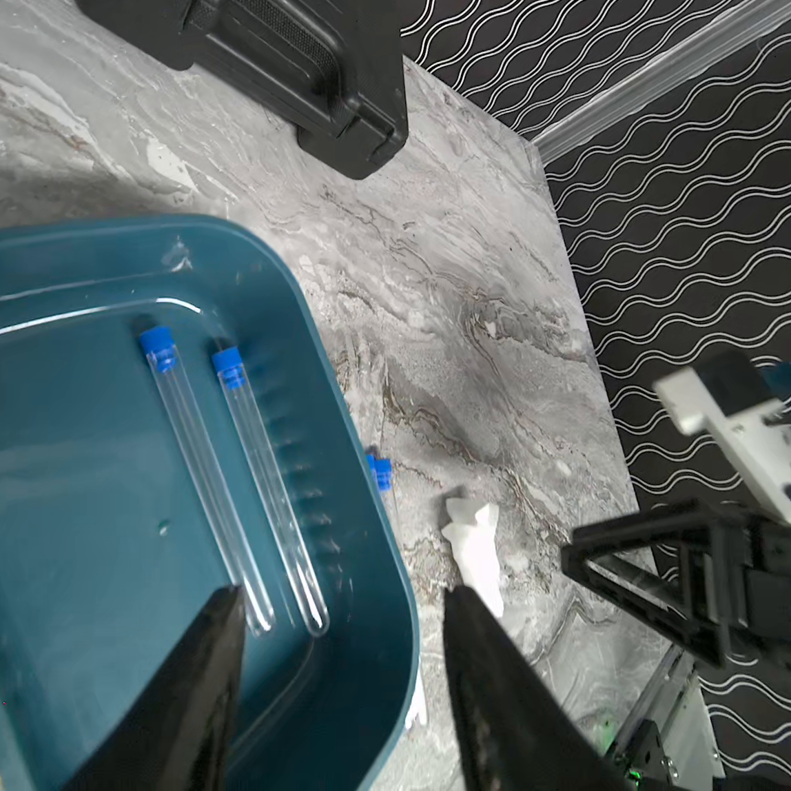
Question: When the test tube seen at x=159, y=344 is dragged toward the photo's centre, which side of it trails, right or left?
Answer: Left.

Question: To move the view from the test tube over to the white tissue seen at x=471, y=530, should the frame pan right or left?
Answer: Right.

Question: With view-space z negative in front of the camera, would the test tube or the white tissue have a z of greater magnitude? Answer the test tube or the white tissue.
Answer: The white tissue.

Question: Would the teal tray seen at x=63, y=534 get closer to the centre if the camera's view shifted right?
Answer: No.

